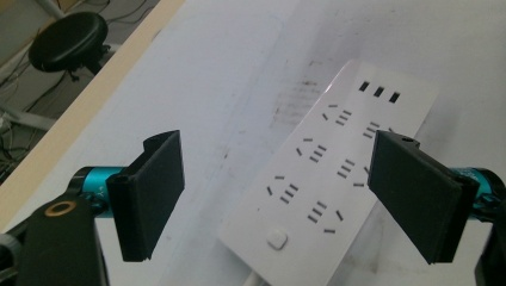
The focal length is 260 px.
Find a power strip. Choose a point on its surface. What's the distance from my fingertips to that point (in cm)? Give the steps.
Where the fingertips would meet: pixel (276, 157), depth ≈ 11.2 cm
Power strip: pixel (290, 229), depth ≈ 18.7 cm
Ahead = object depth - fingertip depth = 18.7 - 11.2 = 7.5 cm
Right of the fingertips ≈ 1.7 cm
Down from the fingertips ≈ 5.7 cm
Total distance = √(ahead² + right² + down²) = √(7.5² + 1.7² + 5.7²) = 9.6 cm
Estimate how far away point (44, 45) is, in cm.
107.7
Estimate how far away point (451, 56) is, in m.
0.270
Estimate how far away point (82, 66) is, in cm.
108.9
